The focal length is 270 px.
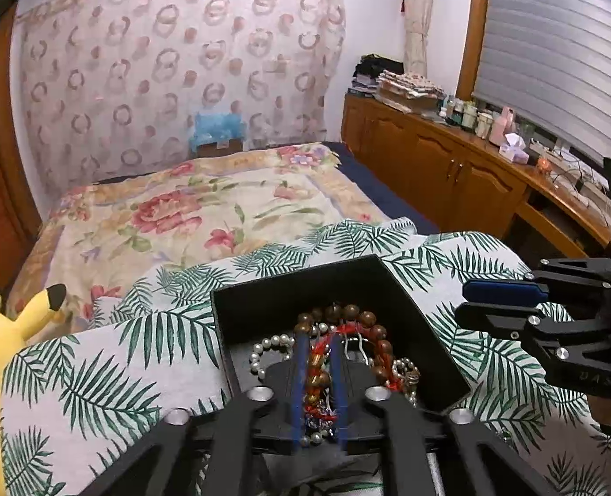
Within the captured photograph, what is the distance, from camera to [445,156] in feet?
4.09

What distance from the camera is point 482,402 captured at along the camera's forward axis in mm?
163

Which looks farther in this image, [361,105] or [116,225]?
[361,105]

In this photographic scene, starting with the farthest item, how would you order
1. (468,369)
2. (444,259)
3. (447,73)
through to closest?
(447,73) → (444,259) → (468,369)

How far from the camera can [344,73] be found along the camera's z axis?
179.4 cm

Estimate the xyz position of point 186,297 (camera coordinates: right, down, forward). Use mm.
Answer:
(-267, 104, 558)

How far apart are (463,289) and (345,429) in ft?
0.45

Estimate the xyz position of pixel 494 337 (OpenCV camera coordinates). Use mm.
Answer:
(102, 46, 115)

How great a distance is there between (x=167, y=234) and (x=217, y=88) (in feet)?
4.30

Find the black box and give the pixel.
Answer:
(412,327)

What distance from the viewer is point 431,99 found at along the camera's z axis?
4.510 feet

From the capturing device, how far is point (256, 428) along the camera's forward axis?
0.210 ft

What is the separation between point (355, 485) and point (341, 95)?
2.27 metres

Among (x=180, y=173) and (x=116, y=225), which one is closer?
(x=116, y=225)

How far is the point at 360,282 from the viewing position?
21.1cm

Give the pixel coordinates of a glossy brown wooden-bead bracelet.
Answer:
(350,313)

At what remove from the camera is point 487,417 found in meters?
0.15

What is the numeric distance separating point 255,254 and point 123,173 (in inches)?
61.36

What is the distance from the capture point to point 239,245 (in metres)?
0.73
